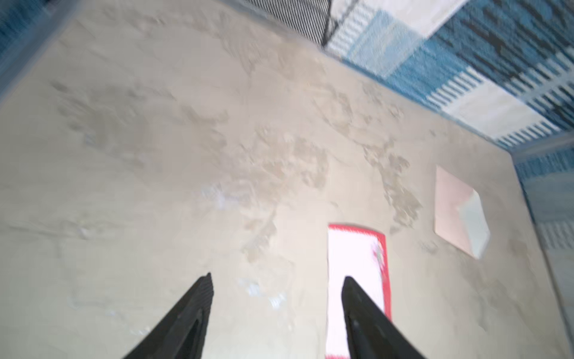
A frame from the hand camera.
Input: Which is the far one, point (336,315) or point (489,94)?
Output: point (489,94)
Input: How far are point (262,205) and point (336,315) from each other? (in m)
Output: 0.179
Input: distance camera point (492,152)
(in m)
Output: 0.610
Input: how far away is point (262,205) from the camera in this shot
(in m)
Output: 0.294
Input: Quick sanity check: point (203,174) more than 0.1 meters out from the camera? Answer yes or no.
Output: yes
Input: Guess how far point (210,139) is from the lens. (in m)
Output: 0.296
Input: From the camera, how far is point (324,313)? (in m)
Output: 0.279
